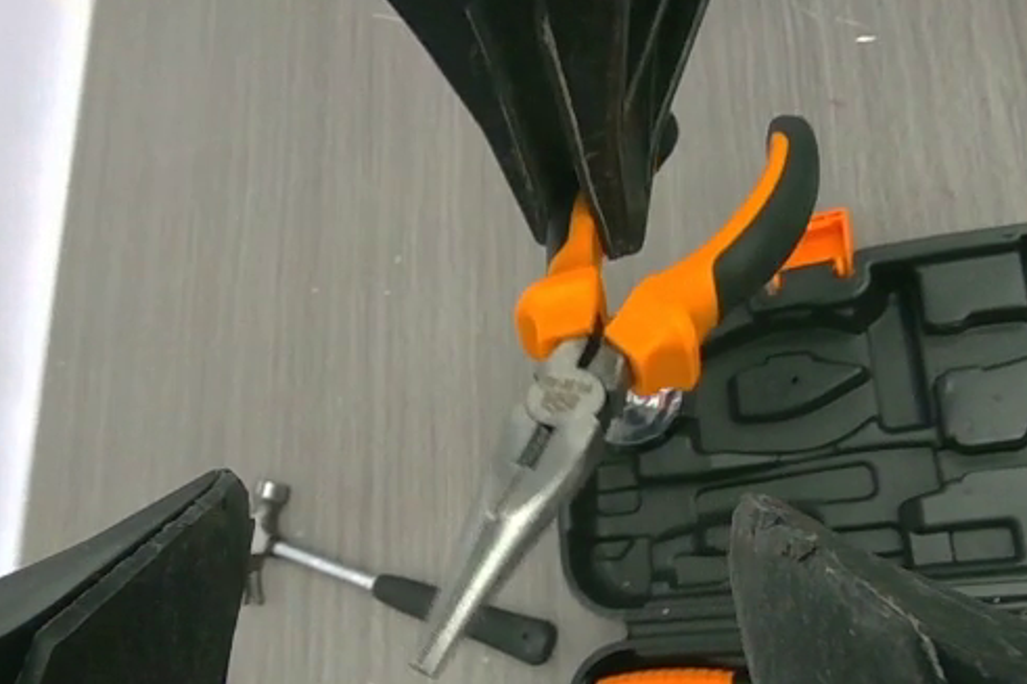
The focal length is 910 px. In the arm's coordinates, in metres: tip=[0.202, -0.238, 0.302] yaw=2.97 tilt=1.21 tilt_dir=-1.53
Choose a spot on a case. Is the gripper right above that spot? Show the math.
Case: at (952, 396)
Spot straight below the gripper: (524, 519)
Offset right in the picture ≈ 0.064 m
Offset up in the picture ≈ 0.078 m
Picture right, in the arm's axes = (cos(yaw), sin(yaw)) = (cos(2.97), sin(2.97)) = (-0.985, 0.171)
Picture up, in the arm's axes = (-sin(yaw), cos(yaw)) = (-0.171, -0.985)
Move = offset right × picture right + offset up × picture up = 0.064 × (-0.985, 0.171) + 0.078 × (-0.171, -0.985) = (-0.076, -0.066) m
Goal = tip + move = (0.202, -0.238) + (-0.076, -0.066) = (0.126, -0.304) m
Distance to move = √((-0.076)² + (-0.066)²) = 0.101 m
Lined up (within 0.02 m)? 0.101 ≥ 0.02, so no
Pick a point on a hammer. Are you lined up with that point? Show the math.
Hammer: at (503, 630)
Spot straight below the gripper: (524, 519)
Offset right in the picture ≈ -0.151 m
Offset up in the picture ≈ -0.010 m
Picture right, in the arm's axes = (cos(yaw), sin(yaw)) = (cos(2.97), sin(2.97)) = (-0.985, 0.171)
Picture up, in the arm's axes = (-sin(yaw), cos(yaw)) = (-0.171, -0.985)
Move = offset right × picture right + offset up × picture up = -0.151 × (-0.985, 0.171) + (-0.010) × (-0.171, -0.985) = (0.150, -0.016) m
Goal = tip + move = (0.202, -0.238) + (0.150, -0.016) = (0.352, -0.254) m
Distance to move = √(0.150² + (-0.016)²) = 0.151 m
Lined up (within 0.02 m)? 0.151 ≥ 0.02, so no
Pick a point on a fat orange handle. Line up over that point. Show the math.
Fat orange handle: at (674, 306)
Spot straight below the gripper: (524, 519)
Offset right in the picture ≈ 0.023 m
Offset up in the picture ≈ 0.044 m
Picture right, in the arm's axes = (cos(yaw), sin(yaw)) = (cos(2.97), sin(2.97)) = (-0.985, 0.171)
Picture up, in the arm's axes = (-sin(yaw), cos(yaw)) = (-0.171, -0.985)
Move = offset right × picture right + offset up × picture up = 0.023 × (-0.985, 0.171) + 0.044 × (-0.171, -0.985) = (-0.030, -0.039) m
Goal = tip + move = (0.202, -0.238) + (-0.030, -0.039) = (0.172, -0.277) m
Distance to move = √((-0.030)² + (-0.039)²) = 0.049 m
Already lined up (within 0.02 m)? 0.049 ≥ 0.02, so no
